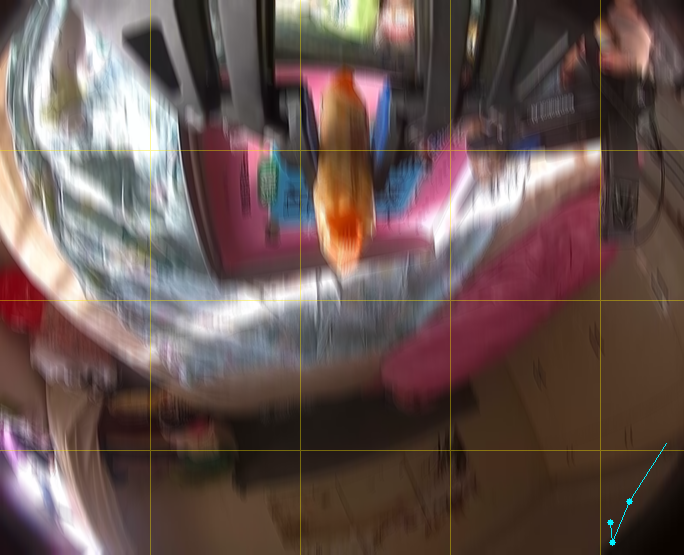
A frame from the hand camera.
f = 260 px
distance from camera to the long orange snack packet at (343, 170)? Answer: Roughly 3.8 inches from the viewpoint.
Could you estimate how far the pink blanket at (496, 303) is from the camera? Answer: It's roughly 24.7 inches from the lens.
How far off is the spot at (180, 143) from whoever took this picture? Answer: 5.4 inches.
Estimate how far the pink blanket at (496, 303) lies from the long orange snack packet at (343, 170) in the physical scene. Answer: Looks like 27.3 inches.
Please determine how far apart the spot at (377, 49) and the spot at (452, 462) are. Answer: I get 107.5 inches.
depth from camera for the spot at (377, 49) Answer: 6.1 inches or so.
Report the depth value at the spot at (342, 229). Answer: Looks like 4.0 inches.
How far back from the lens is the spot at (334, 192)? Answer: Maybe 3.6 inches.
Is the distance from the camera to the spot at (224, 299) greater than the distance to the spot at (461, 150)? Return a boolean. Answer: True
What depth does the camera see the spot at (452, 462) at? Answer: Close to 66.7 inches.
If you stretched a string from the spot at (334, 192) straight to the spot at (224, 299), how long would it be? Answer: Approximately 13.1 inches.
